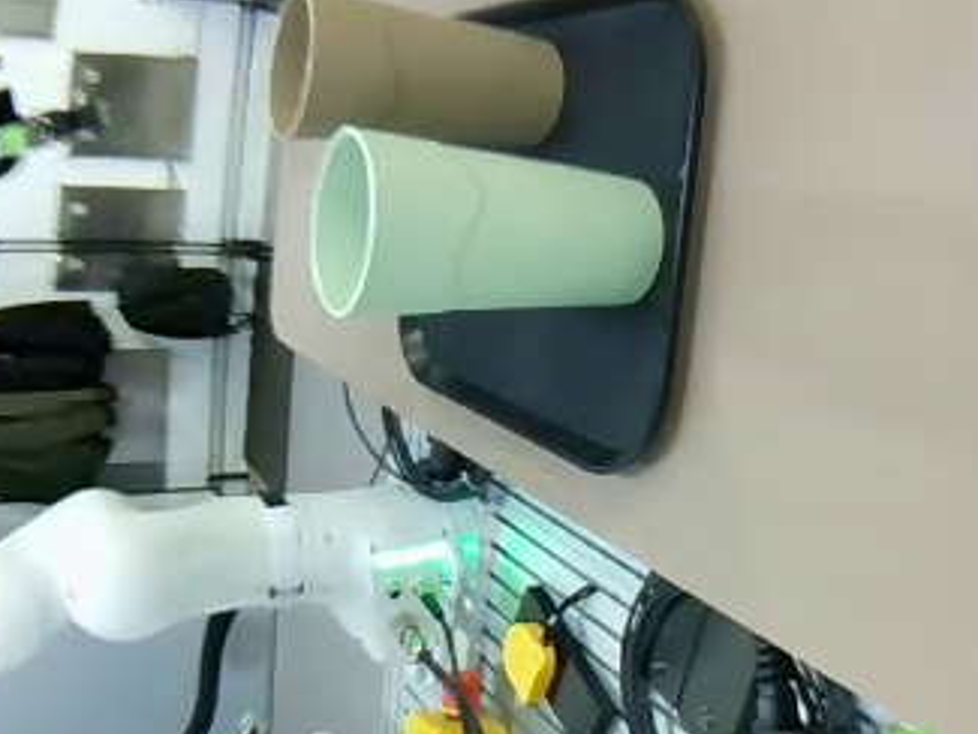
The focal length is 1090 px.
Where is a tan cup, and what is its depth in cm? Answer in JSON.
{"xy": [353, 61], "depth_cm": 53.9}
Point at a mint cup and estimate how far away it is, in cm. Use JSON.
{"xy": [428, 227], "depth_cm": 45.9}
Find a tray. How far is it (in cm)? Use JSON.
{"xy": [576, 383], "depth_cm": 61.1}
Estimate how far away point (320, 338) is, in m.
1.02
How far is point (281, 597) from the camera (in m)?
1.03
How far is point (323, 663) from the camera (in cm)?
403.8
